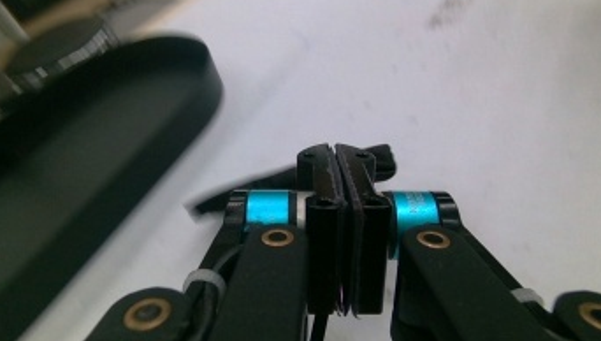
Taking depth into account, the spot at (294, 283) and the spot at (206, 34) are 362 mm apart.
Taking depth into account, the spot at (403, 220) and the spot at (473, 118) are 163 mm apart.
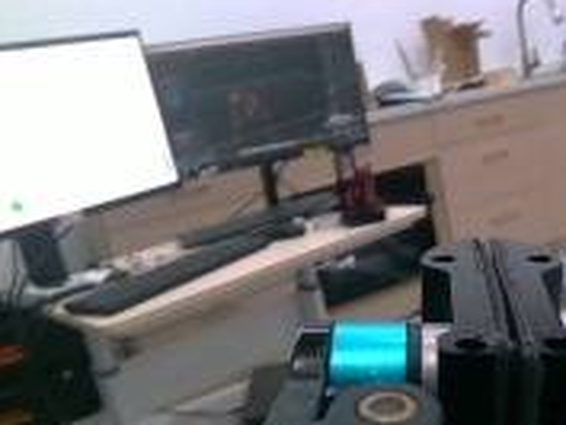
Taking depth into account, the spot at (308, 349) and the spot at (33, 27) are 2920 mm apart.
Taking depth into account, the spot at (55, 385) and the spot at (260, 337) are 1009 mm apart.
